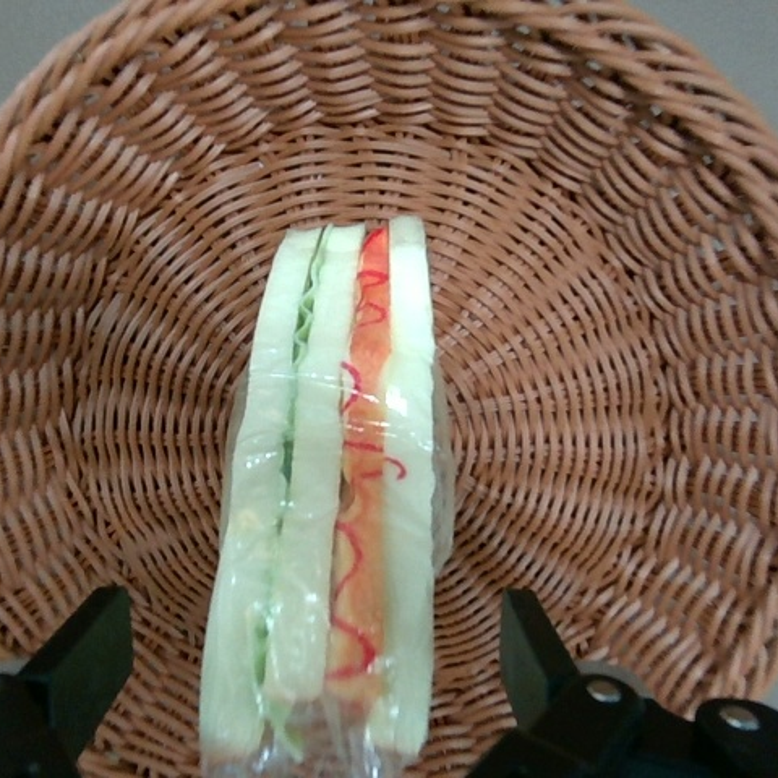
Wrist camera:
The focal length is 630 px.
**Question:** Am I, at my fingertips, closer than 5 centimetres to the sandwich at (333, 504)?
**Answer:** yes

